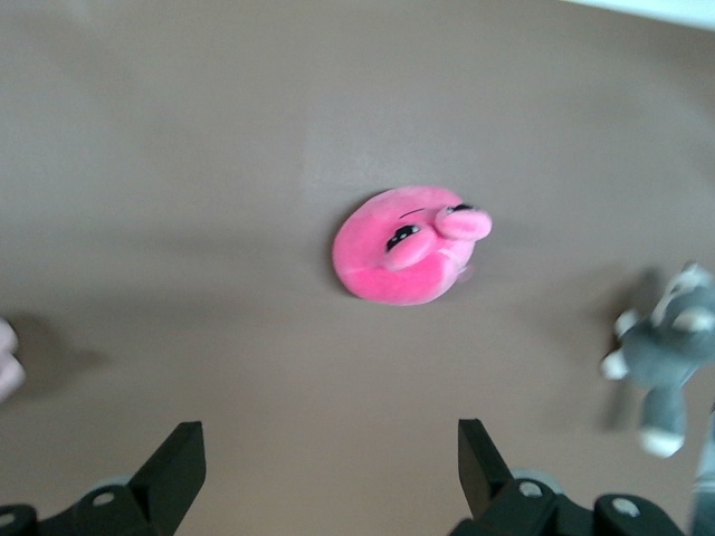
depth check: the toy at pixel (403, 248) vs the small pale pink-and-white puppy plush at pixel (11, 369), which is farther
The small pale pink-and-white puppy plush.
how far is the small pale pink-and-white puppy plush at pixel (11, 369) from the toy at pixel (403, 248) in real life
537 millimeters.
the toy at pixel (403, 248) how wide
155 millimeters.
